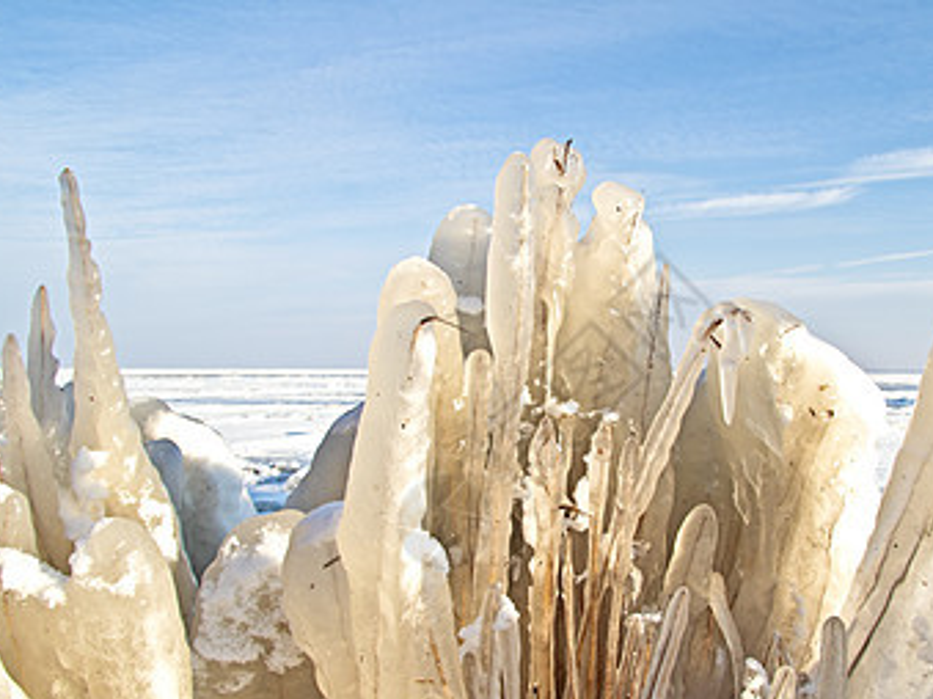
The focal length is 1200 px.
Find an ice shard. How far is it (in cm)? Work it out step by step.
Position in the image: (111, 425)
Endpoints: (61, 177), (188, 617)
Apparent size = sqrt((188 - 61)^2 + (617 - 177)^2) = 458 px
Physical size ≈ 38.0 cm
Depth = focal length * physical size / apparent size = 1200 * 38.0 / 458 = 99.6 cm
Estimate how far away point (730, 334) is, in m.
0.984
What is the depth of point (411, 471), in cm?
85.4
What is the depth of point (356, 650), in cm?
88.4
